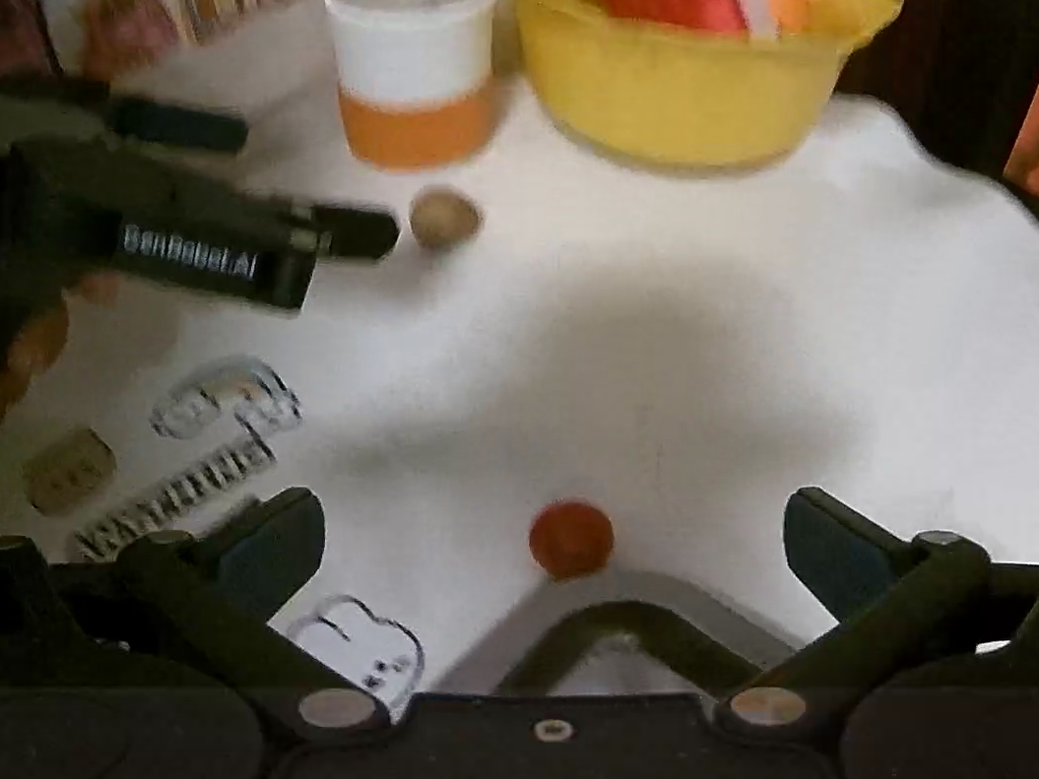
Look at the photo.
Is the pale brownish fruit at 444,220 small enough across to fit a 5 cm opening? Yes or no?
Yes
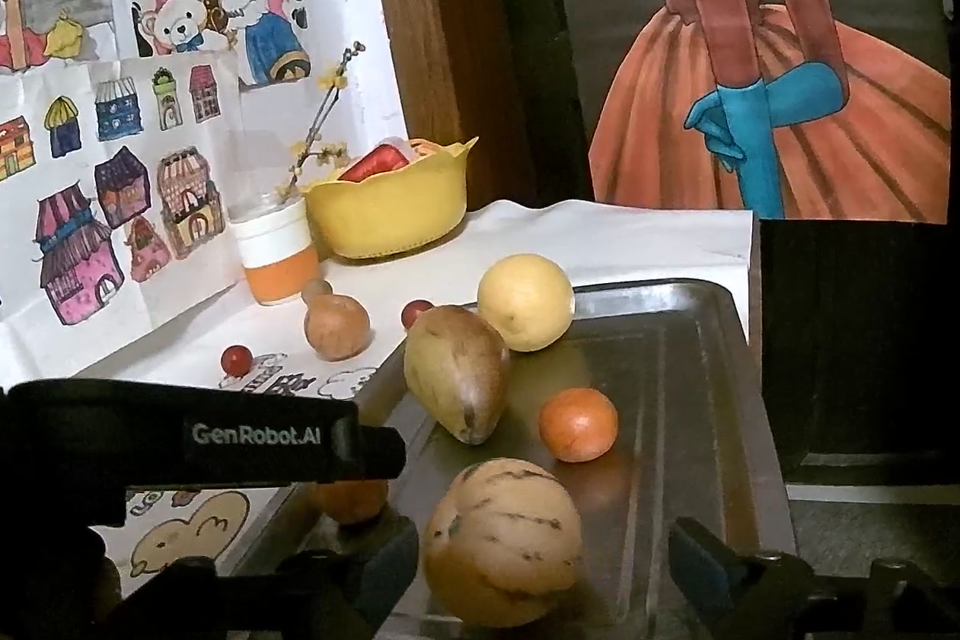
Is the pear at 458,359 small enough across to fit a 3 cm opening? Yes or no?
No
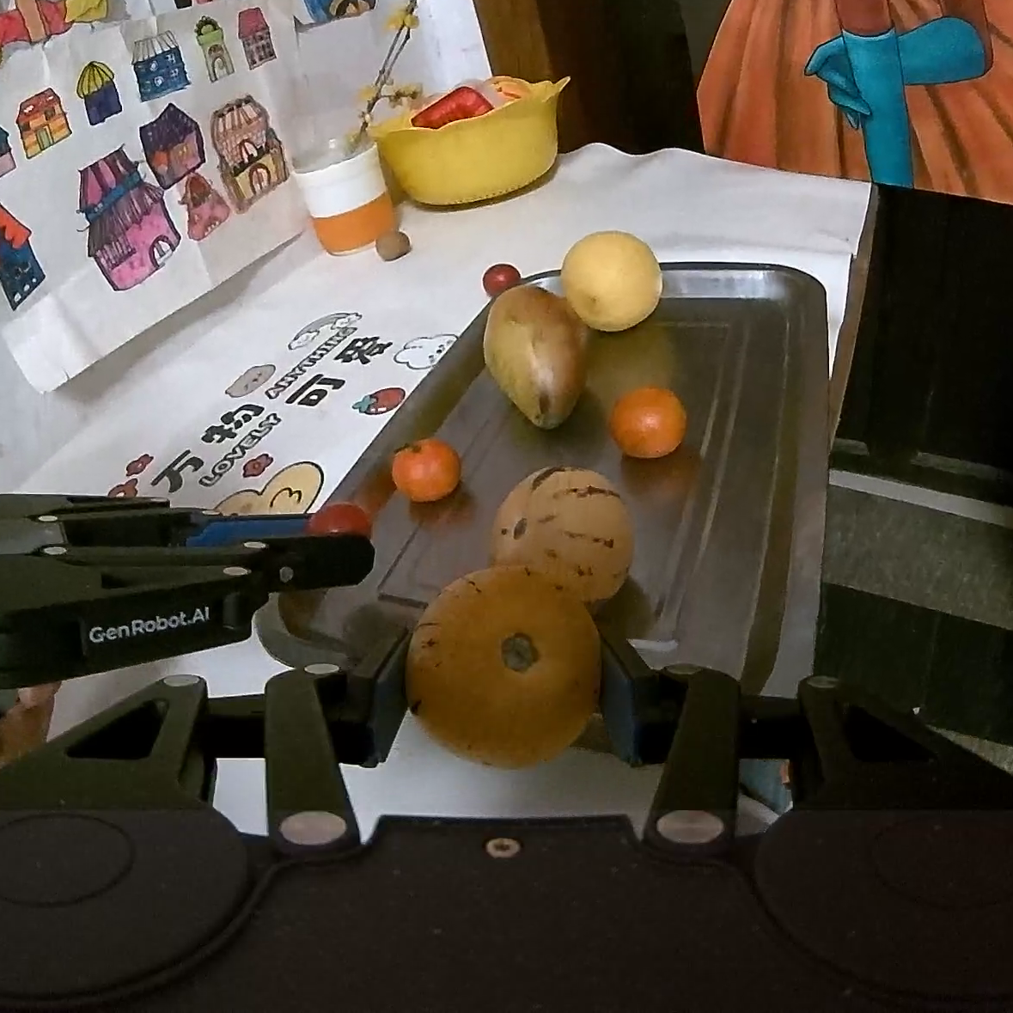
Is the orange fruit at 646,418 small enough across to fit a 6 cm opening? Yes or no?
Yes
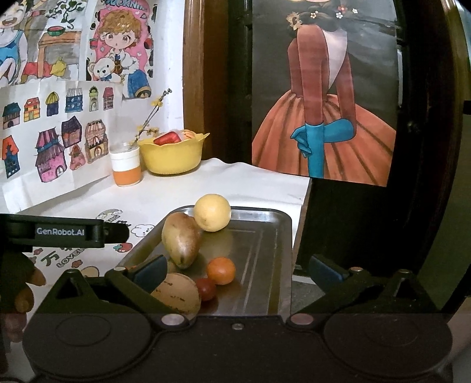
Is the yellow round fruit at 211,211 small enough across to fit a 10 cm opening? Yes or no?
Yes
